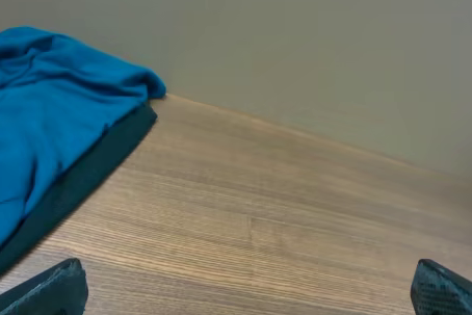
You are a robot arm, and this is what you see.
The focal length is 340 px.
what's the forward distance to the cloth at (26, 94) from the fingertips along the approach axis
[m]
~0.319m
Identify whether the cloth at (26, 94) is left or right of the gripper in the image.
left
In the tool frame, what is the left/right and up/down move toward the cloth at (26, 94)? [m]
0.269m left; 0.036m down
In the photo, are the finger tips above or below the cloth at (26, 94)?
below
